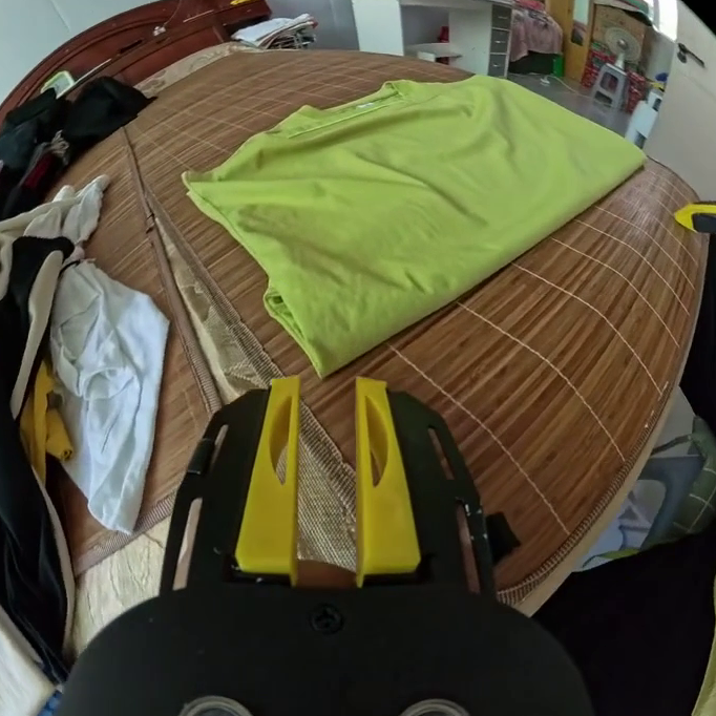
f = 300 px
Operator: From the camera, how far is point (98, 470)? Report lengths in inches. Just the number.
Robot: 6.4
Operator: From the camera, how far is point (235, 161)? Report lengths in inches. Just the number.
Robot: 13.4
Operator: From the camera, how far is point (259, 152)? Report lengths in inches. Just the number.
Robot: 13.3
